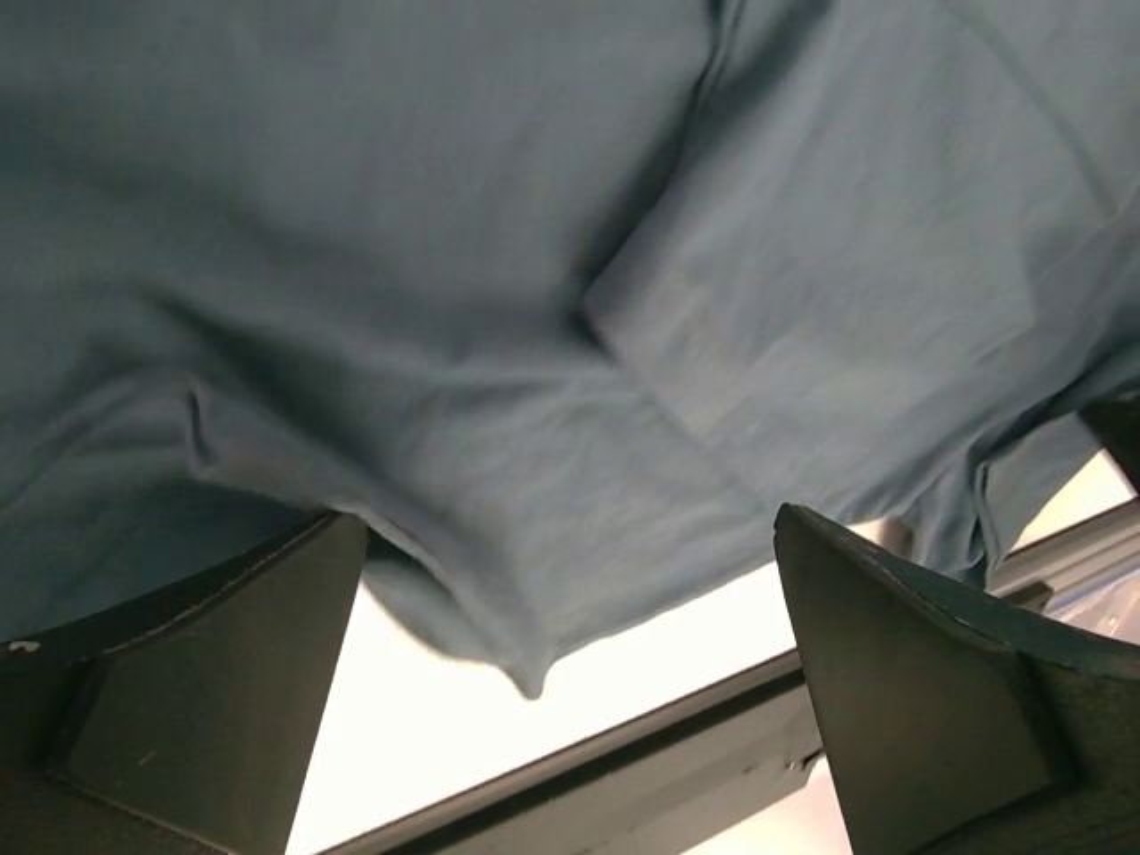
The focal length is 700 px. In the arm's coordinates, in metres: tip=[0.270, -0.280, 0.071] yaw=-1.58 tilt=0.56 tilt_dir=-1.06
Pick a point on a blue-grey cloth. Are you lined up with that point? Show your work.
Blue-grey cloth: at (553, 289)
Where the gripper would land: (470, 396)
Offset right in the picture ≈ 0.026 m
Offset up in the picture ≈ 0.025 m
Picture right, in the arm's axes = (cos(yaw), sin(yaw)) = (cos(-1.58), sin(-1.58)) = (-0.009, -1.000)
Picture up, in the arm's axes = (-sin(yaw), cos(yaw)) = (1.000, -0.009)
Move = offset right · picture right + offset up · picture up = 0.026 · (-0.009, -1.000) + 0.025 · (1.000, -0.009) = (0.025, -0.026) m
New position = tip + move = (0.270, -0.280) + (0.025, -0.026) = (0.295, -0.306) m
Length of the move = √(0.025² + (-0.026)²) = 0.036 m
Lined up (within 0.02 m)? 0.036 ≥ 0.02, so no
